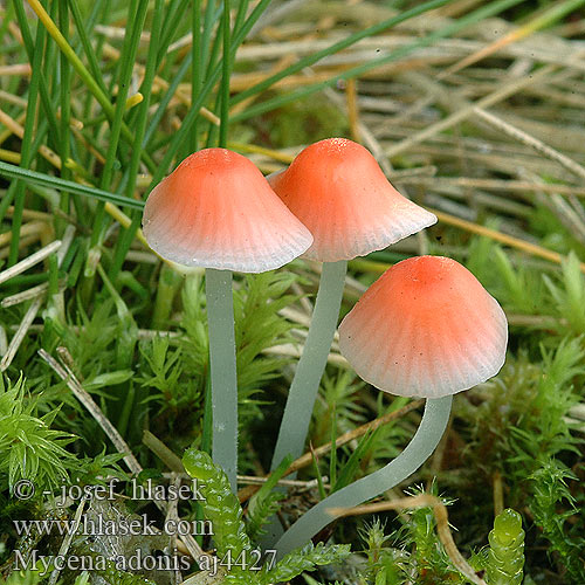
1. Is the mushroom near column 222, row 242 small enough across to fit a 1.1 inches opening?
yes
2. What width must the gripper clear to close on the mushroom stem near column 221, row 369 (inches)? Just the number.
0.1
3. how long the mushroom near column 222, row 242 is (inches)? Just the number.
1.1
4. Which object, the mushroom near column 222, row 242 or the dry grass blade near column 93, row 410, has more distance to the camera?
dry grass blade
